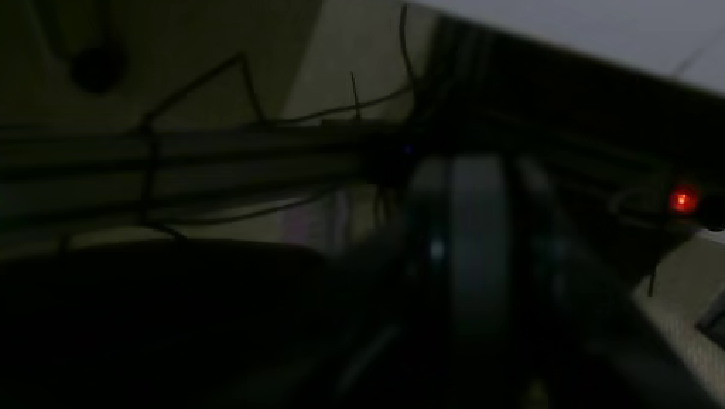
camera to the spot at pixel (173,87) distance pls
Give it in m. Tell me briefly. Depth: 1.21 m.
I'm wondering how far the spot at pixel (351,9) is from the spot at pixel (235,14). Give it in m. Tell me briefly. Approximately 0.19 m.
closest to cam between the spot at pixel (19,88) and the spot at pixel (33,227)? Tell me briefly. The spot at pixel (33,227) is the nearer one.
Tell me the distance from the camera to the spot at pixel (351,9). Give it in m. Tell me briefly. Maybe 1.02 m.
